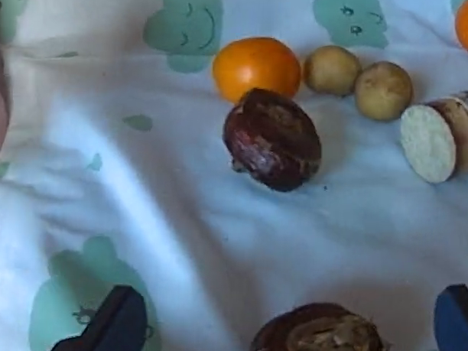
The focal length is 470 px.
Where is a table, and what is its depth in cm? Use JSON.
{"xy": [380, 206], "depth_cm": 17.5}
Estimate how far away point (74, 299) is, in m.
0.134
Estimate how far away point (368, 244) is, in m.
0.162
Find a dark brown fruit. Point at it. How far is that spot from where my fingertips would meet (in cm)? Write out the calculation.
Where the fingertips would meet: pixel (288, 292), depth ≈ 13.1 cm
Dark brown fruit: pixel (274, 139), depth ≈ 16.0 cm
Ahead = object depth - fingertip depth = 16.0 - 13.1 = 2.9 cm
Right of the fingertips ≈ -0.5 cm
Down from the fingertips ≈ -4.5 cm
Distance = √(ahead² + right² + down²) = √(2.9² + (-0.5)² + (-4.5)²) = 5.4 cm
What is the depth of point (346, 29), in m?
0.264
